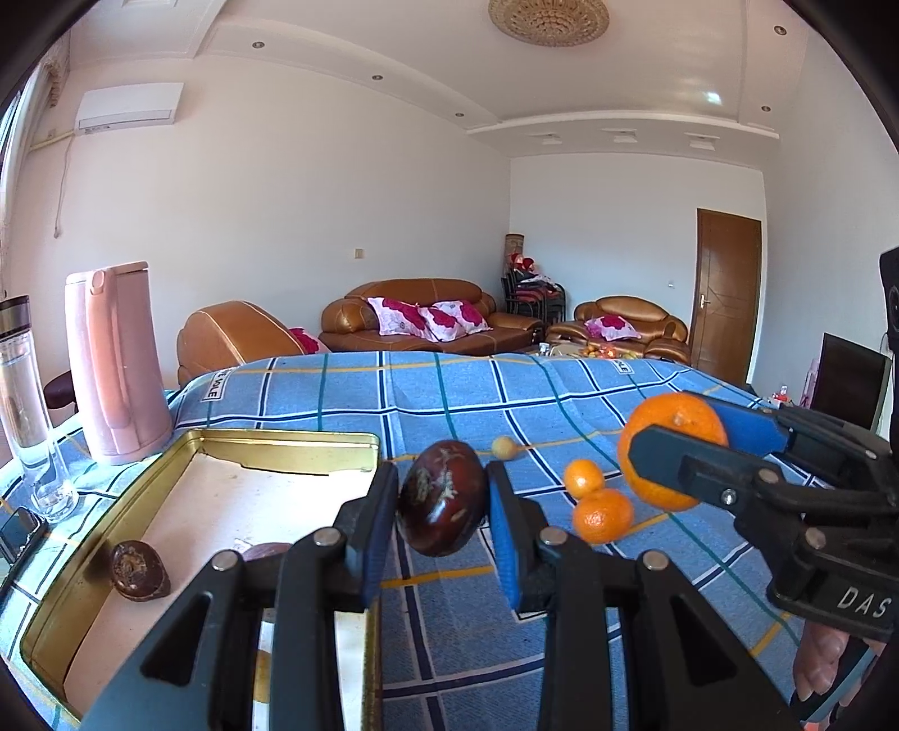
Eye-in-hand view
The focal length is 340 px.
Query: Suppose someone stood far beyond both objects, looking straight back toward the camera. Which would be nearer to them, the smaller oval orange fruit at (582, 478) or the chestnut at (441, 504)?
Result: the smaller oval orange fruit
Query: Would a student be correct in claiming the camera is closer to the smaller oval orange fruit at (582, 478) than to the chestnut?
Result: no
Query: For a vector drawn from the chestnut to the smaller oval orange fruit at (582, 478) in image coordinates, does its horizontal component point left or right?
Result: right
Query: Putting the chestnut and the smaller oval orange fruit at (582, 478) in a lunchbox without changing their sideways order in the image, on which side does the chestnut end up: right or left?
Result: left
